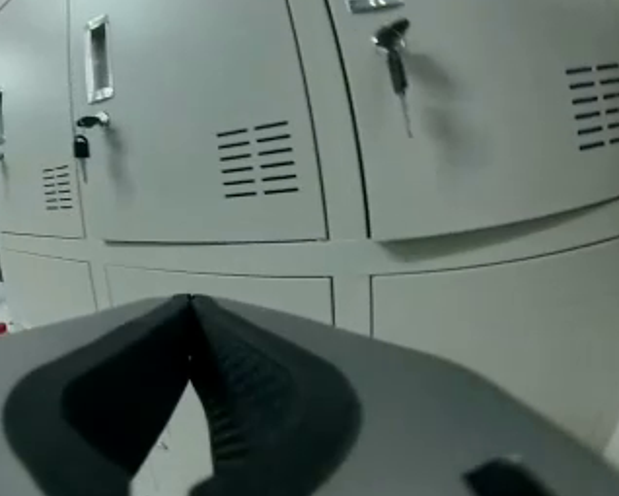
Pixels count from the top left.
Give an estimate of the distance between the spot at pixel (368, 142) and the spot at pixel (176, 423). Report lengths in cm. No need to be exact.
40cm
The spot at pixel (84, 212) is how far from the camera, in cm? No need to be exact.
29cm
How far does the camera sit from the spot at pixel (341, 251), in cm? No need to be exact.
26cm
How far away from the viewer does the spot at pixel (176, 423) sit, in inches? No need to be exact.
14in
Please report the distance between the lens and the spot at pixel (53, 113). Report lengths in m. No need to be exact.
0.26m
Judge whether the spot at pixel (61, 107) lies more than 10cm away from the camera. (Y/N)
Y
